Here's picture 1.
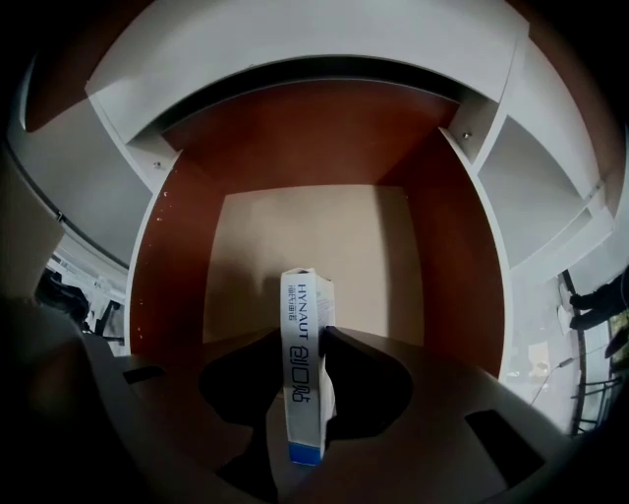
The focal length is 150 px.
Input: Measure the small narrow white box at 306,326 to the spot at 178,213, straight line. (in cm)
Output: 17.0
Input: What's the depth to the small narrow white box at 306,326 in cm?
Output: 8.5
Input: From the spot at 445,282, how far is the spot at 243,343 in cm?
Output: 16.1
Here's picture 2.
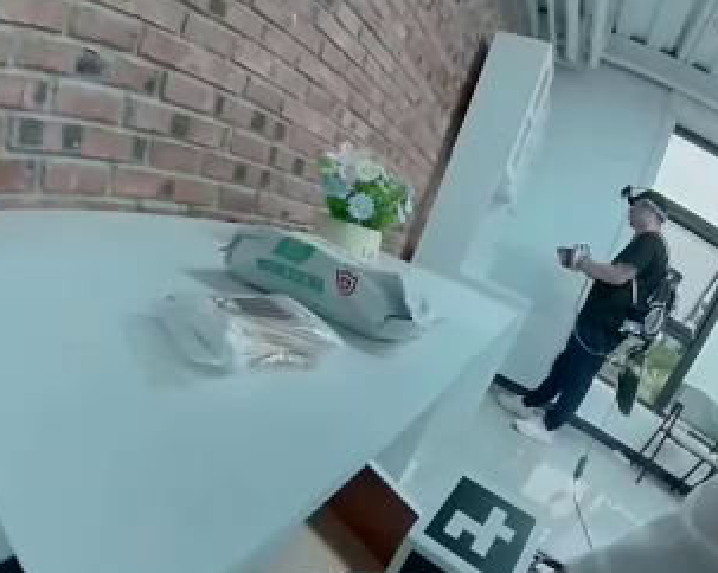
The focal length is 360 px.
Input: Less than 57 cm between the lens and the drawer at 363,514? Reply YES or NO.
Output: YES
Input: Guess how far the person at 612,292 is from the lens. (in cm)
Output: 188.2
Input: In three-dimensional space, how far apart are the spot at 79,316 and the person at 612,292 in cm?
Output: 233.7
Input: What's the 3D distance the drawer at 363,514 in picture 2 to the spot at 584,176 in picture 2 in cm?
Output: 304.3
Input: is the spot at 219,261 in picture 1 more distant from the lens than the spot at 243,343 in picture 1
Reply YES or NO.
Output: YES
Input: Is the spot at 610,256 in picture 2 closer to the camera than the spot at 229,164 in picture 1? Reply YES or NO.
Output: NO
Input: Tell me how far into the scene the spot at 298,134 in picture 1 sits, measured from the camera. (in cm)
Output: 11.2
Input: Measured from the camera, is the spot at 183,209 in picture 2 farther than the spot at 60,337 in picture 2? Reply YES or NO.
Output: YES
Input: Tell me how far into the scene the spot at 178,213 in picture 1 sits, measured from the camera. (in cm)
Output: 12.4
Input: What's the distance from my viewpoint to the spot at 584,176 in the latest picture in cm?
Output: 261.7
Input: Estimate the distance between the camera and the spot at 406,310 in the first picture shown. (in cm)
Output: 13.6
